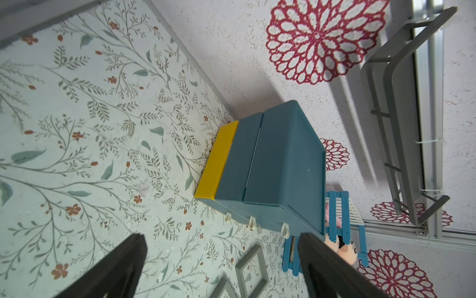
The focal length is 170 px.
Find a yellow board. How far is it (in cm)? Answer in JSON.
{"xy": [207, 188], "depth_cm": 36.8}
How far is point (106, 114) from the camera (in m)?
0.29
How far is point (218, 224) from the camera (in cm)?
42.8
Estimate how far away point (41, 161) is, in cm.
23.2
